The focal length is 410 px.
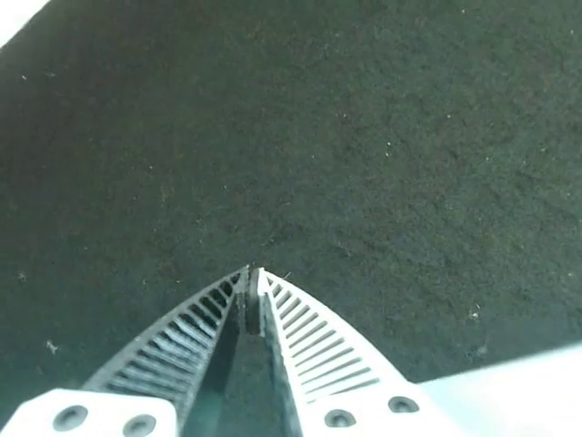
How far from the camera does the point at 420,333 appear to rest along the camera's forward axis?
195 millimetres

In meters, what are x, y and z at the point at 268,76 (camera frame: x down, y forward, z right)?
(-0.073, 0.223, -0.007)

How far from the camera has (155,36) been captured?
23.6 centimetres

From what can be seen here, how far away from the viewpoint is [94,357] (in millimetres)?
218

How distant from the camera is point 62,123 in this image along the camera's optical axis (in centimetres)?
23.8

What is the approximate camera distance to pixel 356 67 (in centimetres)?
21.5

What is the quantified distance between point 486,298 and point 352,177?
84mm

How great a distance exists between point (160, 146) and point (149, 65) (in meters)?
0.048

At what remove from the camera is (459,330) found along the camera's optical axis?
0.634 ft

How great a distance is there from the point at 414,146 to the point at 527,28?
81 mm

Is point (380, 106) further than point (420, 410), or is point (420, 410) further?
point (380, 106)

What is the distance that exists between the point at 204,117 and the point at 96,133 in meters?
0.063

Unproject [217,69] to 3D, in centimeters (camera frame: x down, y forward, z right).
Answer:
(-7.9, 22.8, -3.5)

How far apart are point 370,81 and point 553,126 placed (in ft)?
0.293

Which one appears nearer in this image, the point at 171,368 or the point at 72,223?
the point at 171,368

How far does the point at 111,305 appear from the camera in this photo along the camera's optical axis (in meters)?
0.220

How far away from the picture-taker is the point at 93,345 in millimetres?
219

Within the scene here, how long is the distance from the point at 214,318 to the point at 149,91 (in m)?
0.166

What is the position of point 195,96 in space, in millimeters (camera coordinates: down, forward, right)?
(-64, 228, -47)

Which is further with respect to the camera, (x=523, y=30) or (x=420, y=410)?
(x=523, y=30)

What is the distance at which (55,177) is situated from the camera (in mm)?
235
